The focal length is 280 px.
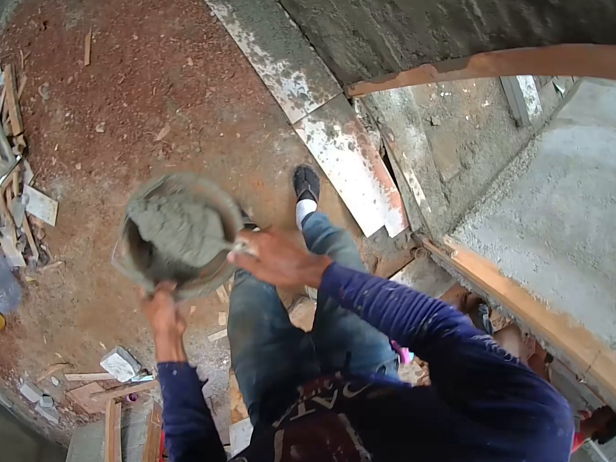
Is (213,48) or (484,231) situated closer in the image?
(213,48)

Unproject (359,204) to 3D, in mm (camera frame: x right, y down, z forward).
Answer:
(242, -123, 1296)

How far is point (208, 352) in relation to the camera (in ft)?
4.68

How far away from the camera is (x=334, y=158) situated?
3.816 feet

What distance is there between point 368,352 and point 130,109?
3.913 ft

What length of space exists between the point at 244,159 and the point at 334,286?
85.5 centimetres

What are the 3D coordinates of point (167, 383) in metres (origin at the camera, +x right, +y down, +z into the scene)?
(-0.223, 0.252, 0.362)

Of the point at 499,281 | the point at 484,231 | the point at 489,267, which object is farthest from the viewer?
the point at 484,231

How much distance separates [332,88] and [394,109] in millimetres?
336

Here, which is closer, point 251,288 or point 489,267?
point 251,288

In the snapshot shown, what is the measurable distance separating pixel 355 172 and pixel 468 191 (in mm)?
742

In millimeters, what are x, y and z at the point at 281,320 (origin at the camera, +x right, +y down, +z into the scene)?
(-68, 237, 709)

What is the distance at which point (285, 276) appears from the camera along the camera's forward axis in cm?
41.6

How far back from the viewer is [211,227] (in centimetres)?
45.7

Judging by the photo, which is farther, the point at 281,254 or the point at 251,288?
the point at 251,288

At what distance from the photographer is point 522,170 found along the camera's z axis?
1295 mm

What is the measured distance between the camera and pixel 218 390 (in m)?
1.55

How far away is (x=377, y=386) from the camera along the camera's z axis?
0.28 metres

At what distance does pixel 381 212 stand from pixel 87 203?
1.43m

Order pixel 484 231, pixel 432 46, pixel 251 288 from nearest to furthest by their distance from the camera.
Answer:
pixel 432 46
pixel 251 288
pixel 484 231

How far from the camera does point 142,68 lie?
846 millimetres

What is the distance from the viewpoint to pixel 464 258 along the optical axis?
1087mm

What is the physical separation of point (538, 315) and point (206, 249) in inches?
39.40
